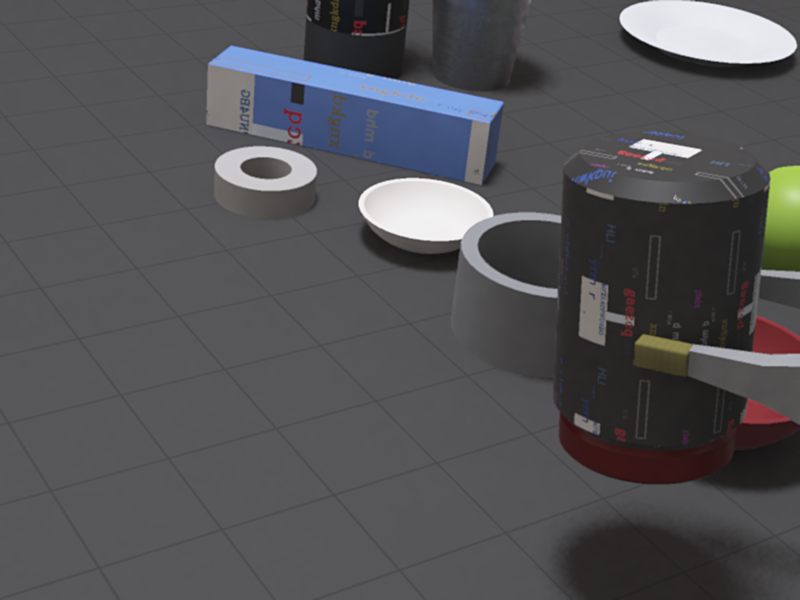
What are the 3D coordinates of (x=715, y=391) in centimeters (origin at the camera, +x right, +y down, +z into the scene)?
(11.9, 3.5, 53.5)

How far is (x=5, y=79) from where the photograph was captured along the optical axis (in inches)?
39.41

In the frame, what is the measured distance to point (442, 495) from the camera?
64.2 centimetres

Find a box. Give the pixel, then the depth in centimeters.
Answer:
(354, 114), 92.8 centimeters

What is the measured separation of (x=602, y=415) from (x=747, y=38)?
757 millimetres

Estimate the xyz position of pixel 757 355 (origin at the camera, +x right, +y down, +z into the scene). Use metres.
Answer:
(0.126, 0.020, 0.499)

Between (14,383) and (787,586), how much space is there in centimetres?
37.0

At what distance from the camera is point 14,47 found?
3.458 feet

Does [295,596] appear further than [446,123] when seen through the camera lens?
No

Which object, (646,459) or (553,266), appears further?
(553,266)

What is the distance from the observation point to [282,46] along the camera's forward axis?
1.108 meters

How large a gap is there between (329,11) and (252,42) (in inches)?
4.10

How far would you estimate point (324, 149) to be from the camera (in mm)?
947

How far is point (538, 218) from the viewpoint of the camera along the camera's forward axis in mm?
785

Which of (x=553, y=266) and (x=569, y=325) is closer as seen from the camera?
(x=569, y=325)

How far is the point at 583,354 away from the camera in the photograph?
1.774 ft

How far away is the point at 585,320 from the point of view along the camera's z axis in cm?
53.5

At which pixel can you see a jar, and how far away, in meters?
[659,276], 0.513 meters

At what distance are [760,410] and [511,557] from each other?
0.182m
